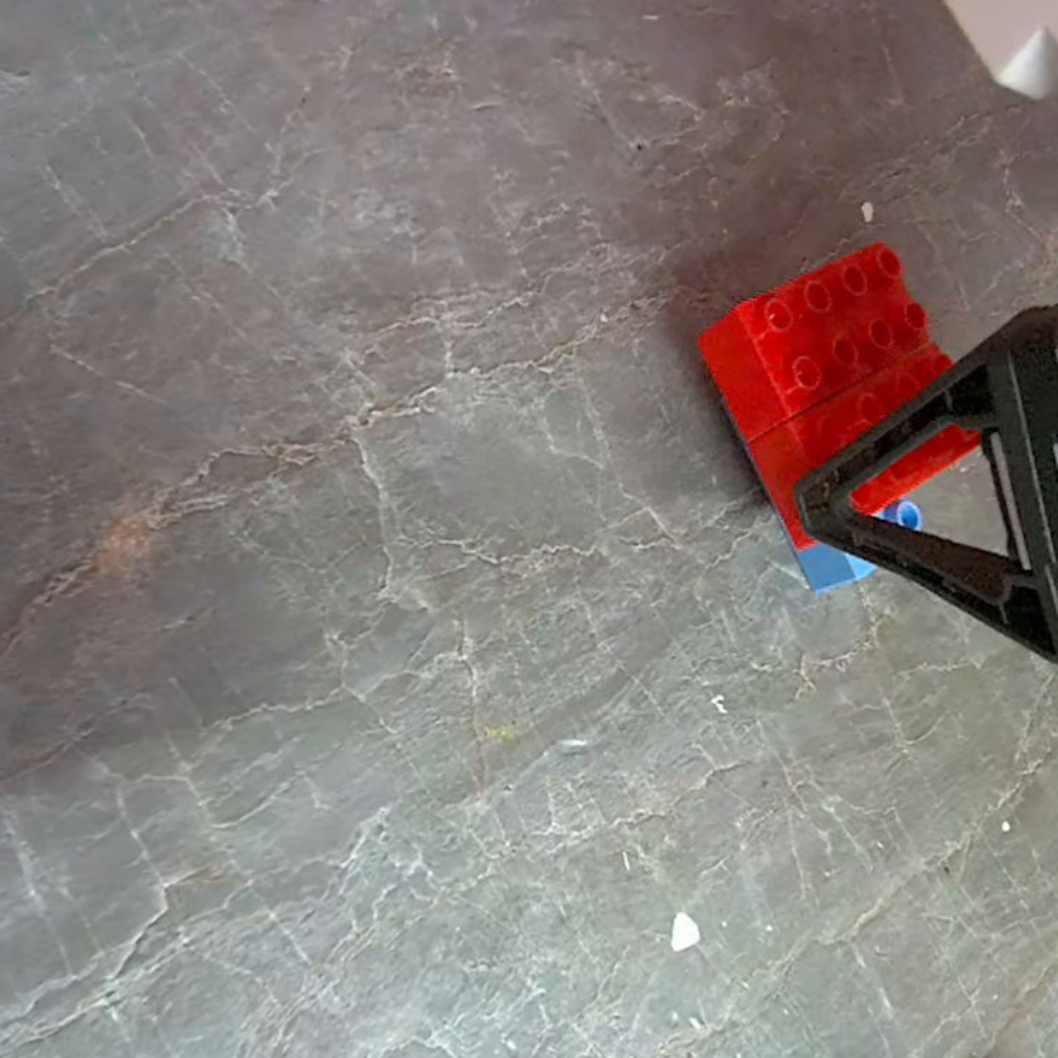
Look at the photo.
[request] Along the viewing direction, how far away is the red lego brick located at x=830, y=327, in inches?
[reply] approx. 10.6 inches
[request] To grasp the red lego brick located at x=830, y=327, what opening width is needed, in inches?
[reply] approx. 1.2 inches
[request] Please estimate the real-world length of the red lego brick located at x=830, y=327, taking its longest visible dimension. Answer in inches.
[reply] approx. 2.5 inches
